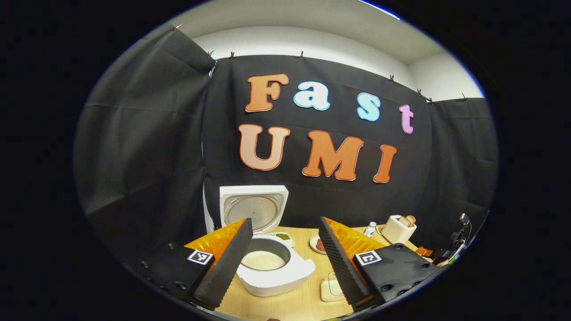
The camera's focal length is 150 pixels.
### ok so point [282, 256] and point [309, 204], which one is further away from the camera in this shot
Point [309, 204]

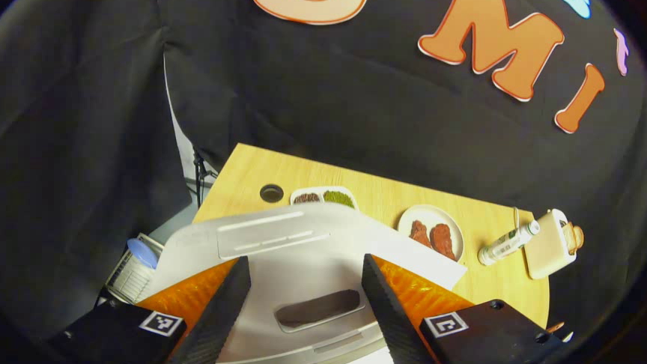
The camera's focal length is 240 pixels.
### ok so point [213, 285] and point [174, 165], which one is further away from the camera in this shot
Point [174, 165]

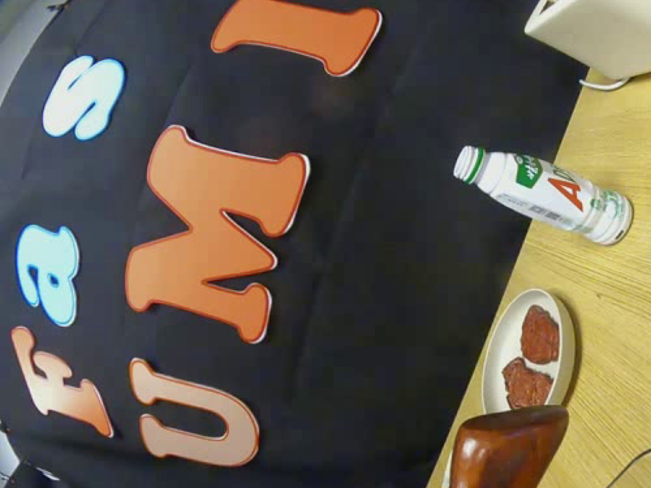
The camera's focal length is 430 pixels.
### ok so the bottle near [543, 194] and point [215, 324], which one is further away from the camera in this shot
Point [215, 324]

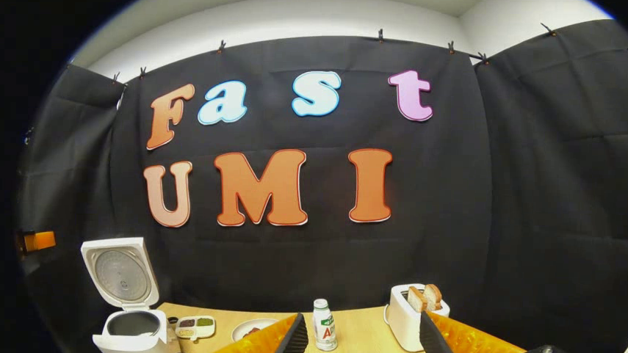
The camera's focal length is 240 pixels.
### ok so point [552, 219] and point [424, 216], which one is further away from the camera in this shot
Point [424, 216]

